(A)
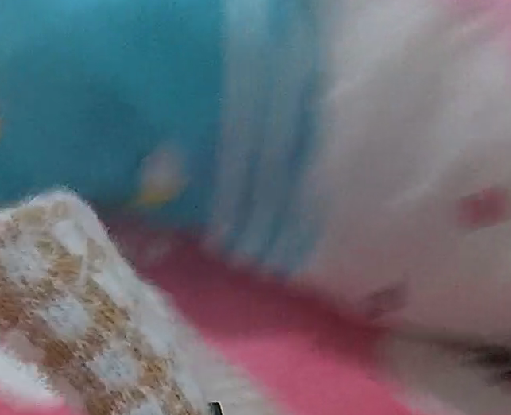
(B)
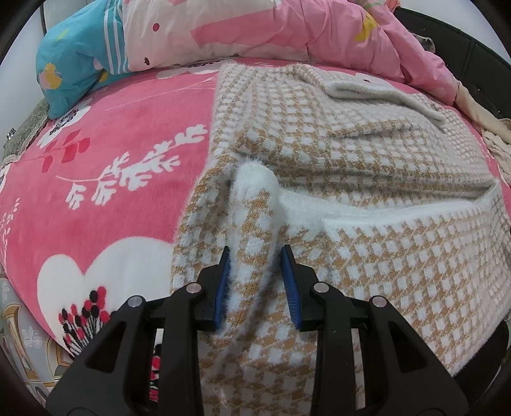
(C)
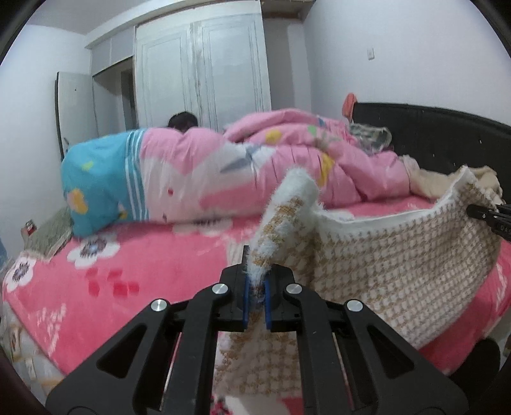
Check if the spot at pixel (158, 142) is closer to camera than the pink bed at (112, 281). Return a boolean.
false

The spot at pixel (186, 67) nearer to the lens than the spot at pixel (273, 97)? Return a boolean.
true

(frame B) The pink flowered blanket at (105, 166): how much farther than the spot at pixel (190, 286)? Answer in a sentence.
Relative to the spot at pixel (190, 286), the pink flowered blanket at (105, 166) is further back by 9.6 cm.

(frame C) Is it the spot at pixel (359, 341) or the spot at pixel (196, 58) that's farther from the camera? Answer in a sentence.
When the spot at pixel (359, 341) and the spot at pixel (196, 58) are compared by camera distance, the farther is the spot at pixel (196, 58).

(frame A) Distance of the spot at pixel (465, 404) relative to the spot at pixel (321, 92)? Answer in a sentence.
The real-world distance between the spot at pixel (321, 92) and the spot at pixel (465, 404) is approximately 22.4 cm.

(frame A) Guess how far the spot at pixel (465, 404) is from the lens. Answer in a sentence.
Along the camera's viewing axis, the spot at pixel (465, 404) is 29.7 cm out.

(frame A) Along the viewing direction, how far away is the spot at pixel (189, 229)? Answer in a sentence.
From the look of it, the spot at pixel (189, 229) is 34.3 cm from the camera.

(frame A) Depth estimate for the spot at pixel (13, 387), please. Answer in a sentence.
The estimated depth of the spot at pixel (13, 387) from the camera is 29.1 cm.

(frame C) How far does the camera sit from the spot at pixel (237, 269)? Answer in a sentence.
Relative to the camera, the spot at pixel (237, 269) sits at a depth of 9.1 cm.

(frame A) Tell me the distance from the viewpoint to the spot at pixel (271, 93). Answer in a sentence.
The estimated depth of the spot at pixel (271, 93) from the camera is 27.7 cm.

